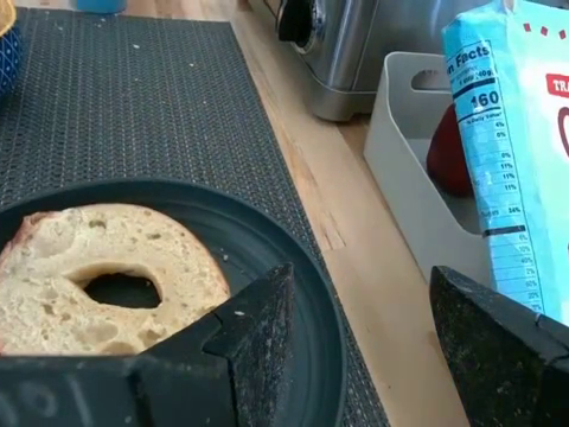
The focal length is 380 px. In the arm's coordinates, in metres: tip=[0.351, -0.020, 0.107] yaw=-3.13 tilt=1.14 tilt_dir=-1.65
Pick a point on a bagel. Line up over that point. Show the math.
Bagel: at (77, 243)
Spot straight below the gripper: (313, 393)
Error right in the image ≈ -0.120 m
Error up in the image ≈ 0.054 m
Image right, in the arm's axes = (cos(yaw), sin(yaw)) = (cos(-3.13), sin(-3.13)) = (-1.000, -0.012)
Image up, in the arm's axes = (-sin(yaw), cos(yaw)) = (0.012, -1.000)
Move = error right × image right + error up × image up = -0.120 × (-1.000, -0.012) + 0.054 × (0.012, -1.000) = (0.121, -0.053) m
Target = tip + move = (0.351, -0.020) + (0.121, -0.053) = (0.472, -0.073) m
Length of the move = √(0.121² + (-0.053)²) = 0.132 m
Lined up before the move (within 0.02 m)? 0.132 ≥ 0.02, so no
